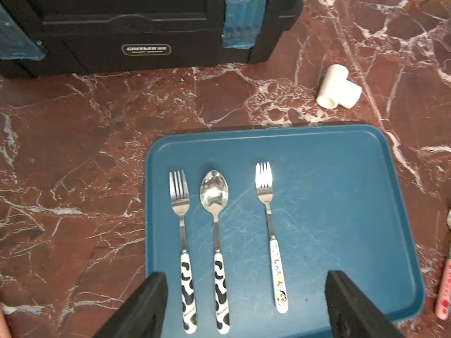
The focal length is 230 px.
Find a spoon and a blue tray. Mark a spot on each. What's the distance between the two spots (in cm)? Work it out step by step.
Spoon: pixel (213, 187), depth ≈ 30.2 cm
Blue tray: pixel (341, 222), depth ≈ 34.5 cm
Offset in the image plane ≈ 19.3 cm
Depth offset = 34.5 - 30.2 = 4.3 cm
Straight-line distance = √(offset in the image plane² + depth offset²) = √(19.3² + 4.3²) = 19.8 cm
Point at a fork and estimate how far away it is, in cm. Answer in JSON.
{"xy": [263, 169], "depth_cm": 34.0}
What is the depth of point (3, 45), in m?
0.243
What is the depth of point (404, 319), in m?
0.321
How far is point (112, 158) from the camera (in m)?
0.318
